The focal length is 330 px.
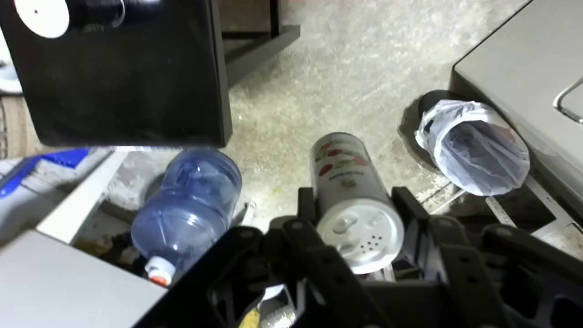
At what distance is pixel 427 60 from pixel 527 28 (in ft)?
0.85

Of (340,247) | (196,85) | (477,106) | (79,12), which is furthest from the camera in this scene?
(477,106)

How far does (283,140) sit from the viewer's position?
1.22 meters

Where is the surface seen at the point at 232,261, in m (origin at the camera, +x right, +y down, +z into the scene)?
(-0.019, 0.029, 0.103)

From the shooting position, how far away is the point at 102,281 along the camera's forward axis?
30.99 inches

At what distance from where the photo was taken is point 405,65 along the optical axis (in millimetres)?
1041

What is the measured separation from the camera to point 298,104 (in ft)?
3.73

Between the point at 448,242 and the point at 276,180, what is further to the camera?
the point at 276,180

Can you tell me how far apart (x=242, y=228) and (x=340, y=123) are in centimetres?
107.8

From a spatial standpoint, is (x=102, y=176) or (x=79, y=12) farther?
(x=102, y=176)

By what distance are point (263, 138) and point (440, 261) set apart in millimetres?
1145

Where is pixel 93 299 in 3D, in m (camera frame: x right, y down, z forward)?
(-0.452, 0.301, 0.753)

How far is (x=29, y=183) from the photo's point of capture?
1166 mm

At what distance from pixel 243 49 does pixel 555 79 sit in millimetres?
613

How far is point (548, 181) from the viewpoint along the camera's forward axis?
2.911 feet

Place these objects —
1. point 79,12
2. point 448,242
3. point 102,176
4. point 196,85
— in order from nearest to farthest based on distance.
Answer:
1. point 448,242
2. point 79,12
3. point 196,85
4. point 102,176

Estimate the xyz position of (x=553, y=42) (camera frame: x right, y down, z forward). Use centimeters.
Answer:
(56.9, -27.2, 73.3)

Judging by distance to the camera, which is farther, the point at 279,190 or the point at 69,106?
the point at 279,190

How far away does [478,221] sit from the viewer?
138.1 centimetres

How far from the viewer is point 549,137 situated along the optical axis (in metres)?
0.59

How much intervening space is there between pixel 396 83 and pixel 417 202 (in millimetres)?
1009

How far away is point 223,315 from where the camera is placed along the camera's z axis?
0.09 m

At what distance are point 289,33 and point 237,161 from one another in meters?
0.57
